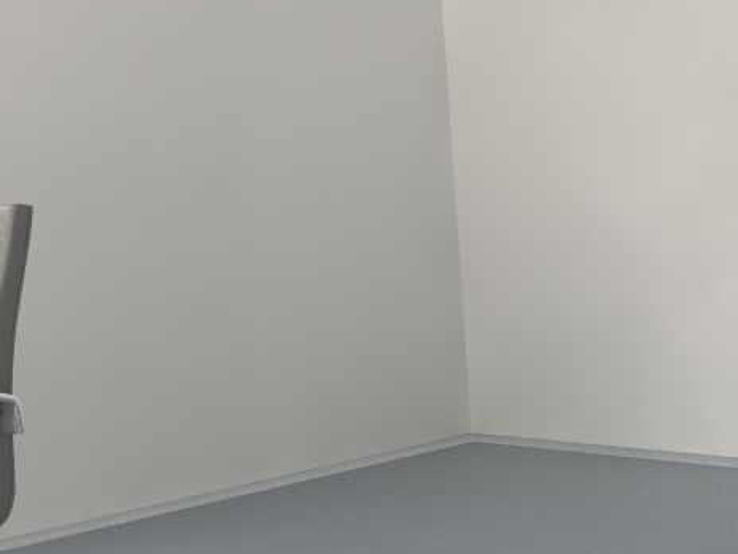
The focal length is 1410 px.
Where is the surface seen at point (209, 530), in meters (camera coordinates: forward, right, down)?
(4.52, -0.51, 0.81)

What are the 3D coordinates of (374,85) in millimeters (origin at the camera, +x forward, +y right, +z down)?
(5616, 21, -763)

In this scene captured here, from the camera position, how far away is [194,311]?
16.3 feet

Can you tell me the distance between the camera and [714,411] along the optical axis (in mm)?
5155

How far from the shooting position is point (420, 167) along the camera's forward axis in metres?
5.80

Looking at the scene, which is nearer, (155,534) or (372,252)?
(155,534)

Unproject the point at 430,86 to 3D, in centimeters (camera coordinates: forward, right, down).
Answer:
(584, 25, -78)

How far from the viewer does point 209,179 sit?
502cm

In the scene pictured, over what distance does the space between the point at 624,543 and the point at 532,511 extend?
514mm

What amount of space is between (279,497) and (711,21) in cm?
226

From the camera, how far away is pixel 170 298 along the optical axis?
4.90 metres

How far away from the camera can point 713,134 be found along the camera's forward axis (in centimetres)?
506

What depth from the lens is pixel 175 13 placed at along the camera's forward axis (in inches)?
194

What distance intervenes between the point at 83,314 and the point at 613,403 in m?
2.07

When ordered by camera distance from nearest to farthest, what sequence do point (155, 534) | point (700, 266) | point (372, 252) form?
point (155, 534), point (700, 266), point (372, 252)

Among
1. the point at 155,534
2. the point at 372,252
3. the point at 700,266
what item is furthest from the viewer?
the point at 372,252

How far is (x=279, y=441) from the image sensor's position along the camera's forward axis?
5235 millimetres

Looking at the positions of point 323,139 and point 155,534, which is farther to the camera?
point 323,139

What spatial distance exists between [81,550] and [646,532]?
170cm

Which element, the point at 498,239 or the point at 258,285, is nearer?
the point at 258,285

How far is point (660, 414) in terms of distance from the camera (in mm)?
5315

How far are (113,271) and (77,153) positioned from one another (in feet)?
1.37

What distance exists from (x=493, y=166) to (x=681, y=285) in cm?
97
